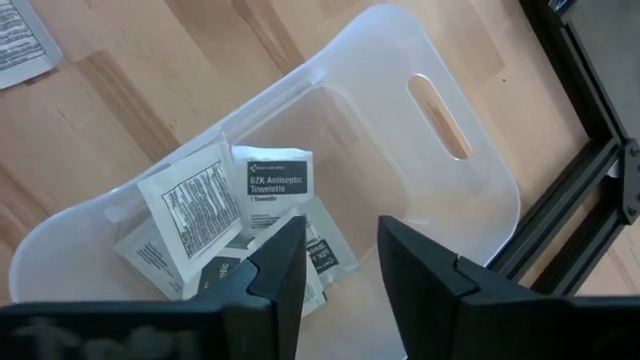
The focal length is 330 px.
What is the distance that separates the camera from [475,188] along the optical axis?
19.1 cm

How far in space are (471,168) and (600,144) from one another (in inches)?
8.58

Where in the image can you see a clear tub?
(470,190)

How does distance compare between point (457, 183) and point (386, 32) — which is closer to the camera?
point (386, 32)

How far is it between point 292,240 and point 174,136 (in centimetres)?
14.0

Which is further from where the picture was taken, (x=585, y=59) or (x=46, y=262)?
(x=585, y=59)

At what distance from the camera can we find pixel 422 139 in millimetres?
211

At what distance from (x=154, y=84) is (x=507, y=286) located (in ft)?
0.656

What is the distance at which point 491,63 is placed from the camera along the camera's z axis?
0.282m

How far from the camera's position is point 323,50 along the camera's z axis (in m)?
0.162

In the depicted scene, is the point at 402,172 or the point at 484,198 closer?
the point at 484,198

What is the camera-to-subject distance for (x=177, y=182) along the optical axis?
5.85 inches

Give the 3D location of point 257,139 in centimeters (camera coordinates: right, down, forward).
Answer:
(-3.9, -2.4, 20.9)

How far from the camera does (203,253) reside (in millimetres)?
164

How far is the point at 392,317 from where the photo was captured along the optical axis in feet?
0.766

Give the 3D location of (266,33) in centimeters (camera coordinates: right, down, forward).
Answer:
(-3.4, -9.5, 21.5)

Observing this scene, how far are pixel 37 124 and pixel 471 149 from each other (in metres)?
0.234

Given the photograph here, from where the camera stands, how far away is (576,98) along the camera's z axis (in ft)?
1.017
